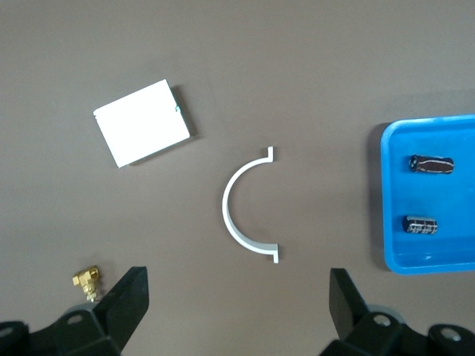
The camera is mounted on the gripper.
Prompt: The white curved bracket, left or right of the fingertips, and how much? Reply in plain English.
Response: Looks like 25mm to the right.

Prompt: What's the along-axis gap between the gripper tips and the white curved bracket? Reply in plain English.
Response: About 362mm, forward only.

